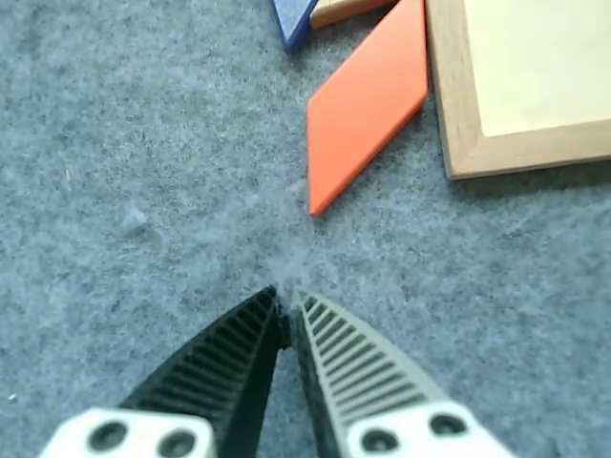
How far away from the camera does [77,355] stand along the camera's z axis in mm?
144

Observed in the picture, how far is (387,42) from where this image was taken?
0.127 metres

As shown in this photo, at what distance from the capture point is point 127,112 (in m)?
0.147

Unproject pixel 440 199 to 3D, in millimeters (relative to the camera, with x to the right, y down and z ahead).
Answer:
(41, -9, 131)

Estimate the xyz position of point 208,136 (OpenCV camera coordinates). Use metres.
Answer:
(-0.032, -0.030, 0.143)

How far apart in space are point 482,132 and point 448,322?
0.186 ft

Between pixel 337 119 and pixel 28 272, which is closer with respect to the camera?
pixel 337 119

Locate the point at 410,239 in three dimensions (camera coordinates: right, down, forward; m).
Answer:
(0.032, 0.003, 0.132)

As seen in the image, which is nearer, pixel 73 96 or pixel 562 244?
pixel 562 244

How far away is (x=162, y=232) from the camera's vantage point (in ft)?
0.468

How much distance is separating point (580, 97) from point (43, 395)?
19.3cm

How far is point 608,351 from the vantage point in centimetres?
12.2

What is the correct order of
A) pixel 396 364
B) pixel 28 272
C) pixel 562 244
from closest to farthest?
pixel 396 364, pixel 562 244, pixel 28 272

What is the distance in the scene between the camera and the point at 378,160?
13.5cm

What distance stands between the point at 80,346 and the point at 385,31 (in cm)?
13.9

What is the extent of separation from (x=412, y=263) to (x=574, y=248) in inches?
1.80

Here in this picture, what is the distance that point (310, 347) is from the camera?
9.8cm

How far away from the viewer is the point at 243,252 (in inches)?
5.45

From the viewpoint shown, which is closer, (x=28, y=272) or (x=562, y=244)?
(x=562, y=244)

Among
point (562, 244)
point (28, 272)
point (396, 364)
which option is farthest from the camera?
point (28, 272)

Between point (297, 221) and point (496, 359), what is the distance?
0.235 ft

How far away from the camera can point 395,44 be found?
12.6cm

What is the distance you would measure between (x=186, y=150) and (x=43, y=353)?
0.275 ft
